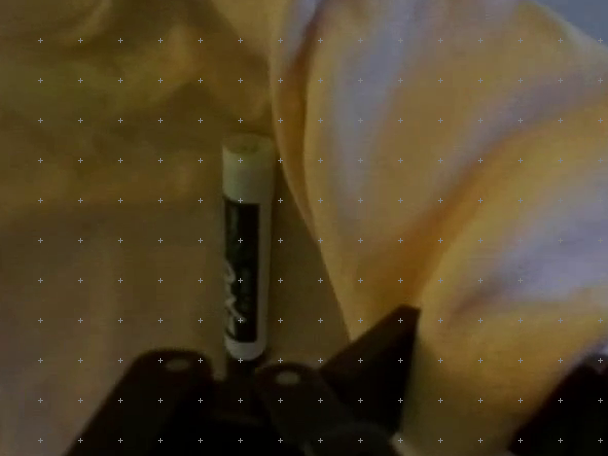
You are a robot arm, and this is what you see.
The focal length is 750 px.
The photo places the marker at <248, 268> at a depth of 277 mm.
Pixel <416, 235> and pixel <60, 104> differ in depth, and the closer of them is pixel <416, 235>.
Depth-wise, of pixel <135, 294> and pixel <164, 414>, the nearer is pixel <164, 414>.
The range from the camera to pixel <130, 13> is 249 mm.
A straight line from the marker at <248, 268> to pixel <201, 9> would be 93 mm long.
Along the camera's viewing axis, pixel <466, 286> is 131 mm out.
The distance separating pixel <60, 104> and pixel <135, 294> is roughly 87 mm.
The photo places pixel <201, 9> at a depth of 243 mm.
